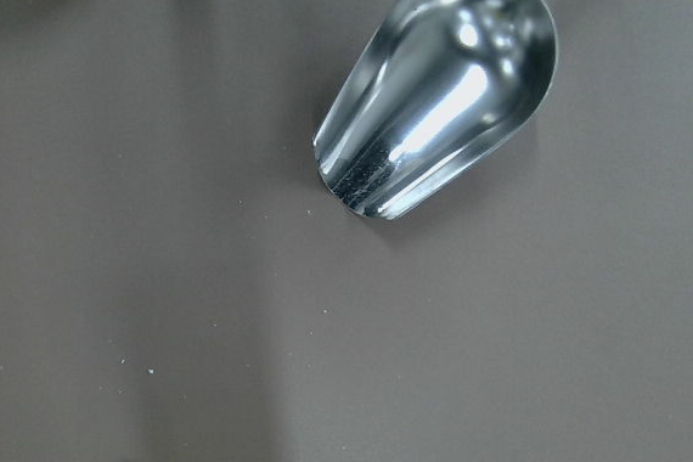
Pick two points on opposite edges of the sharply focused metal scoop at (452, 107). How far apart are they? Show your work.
True span: about 9.3 cm
Edge pixels: (364, 49), (502, 140)
Span in the image = sqrt((502 - 364)^2 + (140 - 49)^2) = 165 px
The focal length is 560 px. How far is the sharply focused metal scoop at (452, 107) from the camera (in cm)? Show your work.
Depth = focal length * true span / span in the image = 560 * 9.3 / 165 = 31.6 cm
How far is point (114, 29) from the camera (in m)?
0.36
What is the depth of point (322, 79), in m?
0.35
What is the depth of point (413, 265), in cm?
34.9
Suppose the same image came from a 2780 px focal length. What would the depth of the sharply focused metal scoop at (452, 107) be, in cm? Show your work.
Depth = focal length * true span / span in the image = 2780 * 9.3 / 165 = 156.7 cm
